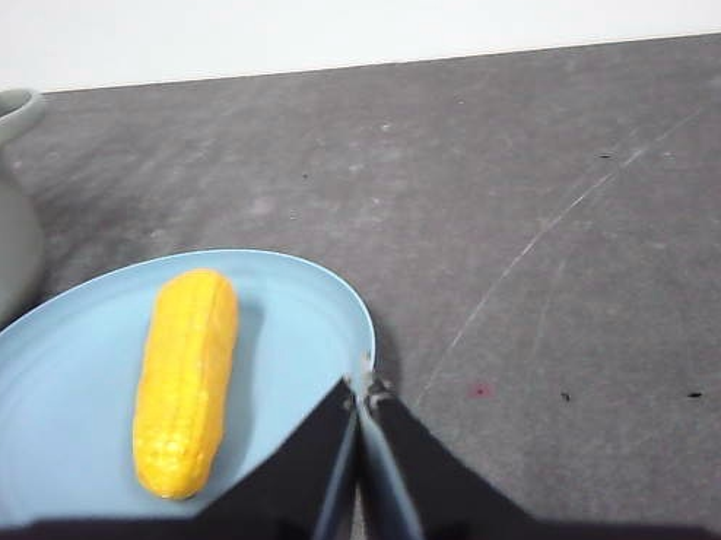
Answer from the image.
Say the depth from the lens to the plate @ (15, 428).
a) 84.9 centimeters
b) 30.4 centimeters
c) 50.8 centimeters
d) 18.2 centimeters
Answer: b
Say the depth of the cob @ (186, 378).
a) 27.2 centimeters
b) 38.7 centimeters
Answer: a
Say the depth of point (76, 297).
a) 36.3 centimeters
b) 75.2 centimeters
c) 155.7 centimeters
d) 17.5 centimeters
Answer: a
